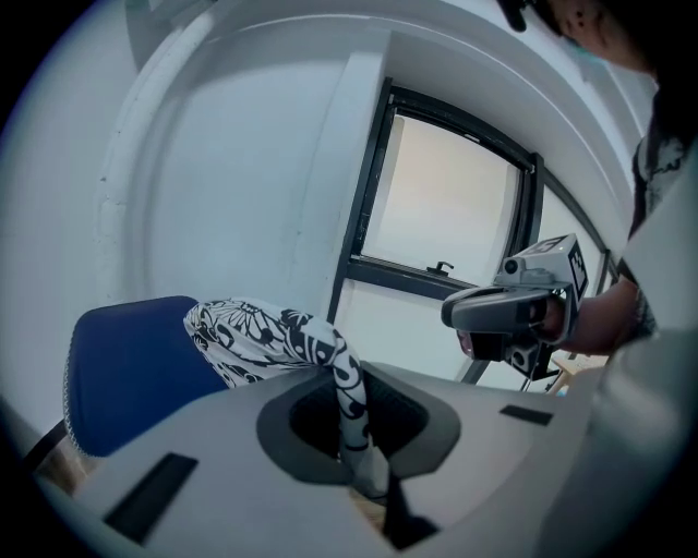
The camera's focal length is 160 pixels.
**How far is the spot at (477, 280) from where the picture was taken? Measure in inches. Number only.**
29.5

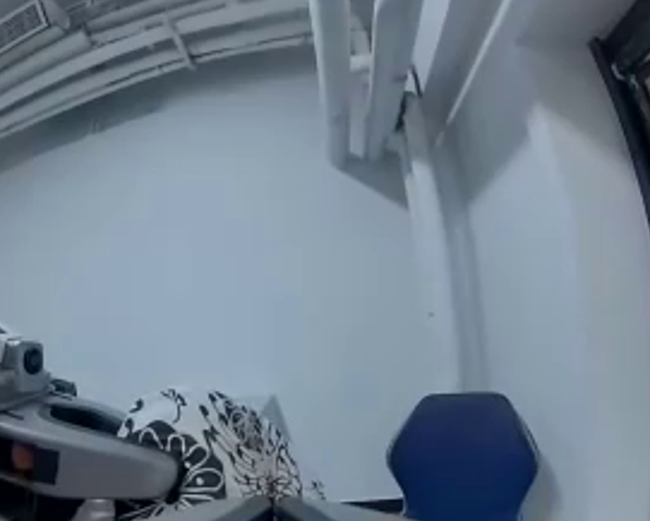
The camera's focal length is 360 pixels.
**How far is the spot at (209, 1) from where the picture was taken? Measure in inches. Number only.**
69.9

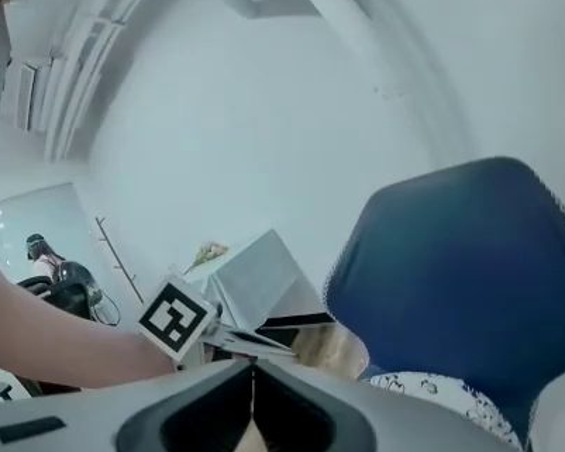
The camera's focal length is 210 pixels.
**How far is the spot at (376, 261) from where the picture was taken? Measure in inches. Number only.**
15.2

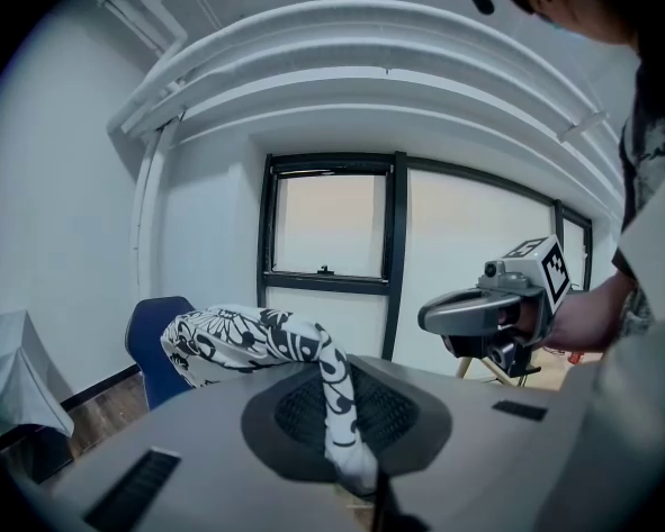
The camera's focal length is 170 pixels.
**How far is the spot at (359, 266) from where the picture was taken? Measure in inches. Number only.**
44.9

